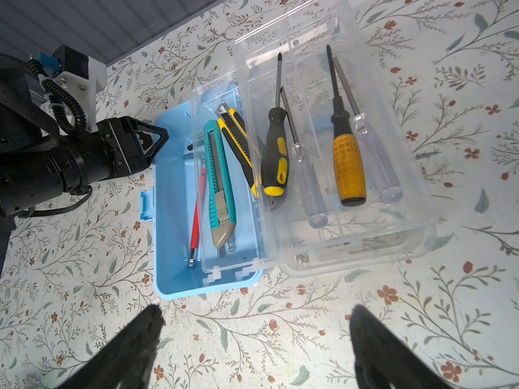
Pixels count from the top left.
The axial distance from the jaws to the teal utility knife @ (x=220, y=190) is 0.177 metres.
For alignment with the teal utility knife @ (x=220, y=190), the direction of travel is left.
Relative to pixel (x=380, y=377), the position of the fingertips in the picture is higher.
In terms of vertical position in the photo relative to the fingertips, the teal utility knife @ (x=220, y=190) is further up.
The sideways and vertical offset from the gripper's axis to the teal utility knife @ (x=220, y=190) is 0.041 metres left and 0.031 metres down.
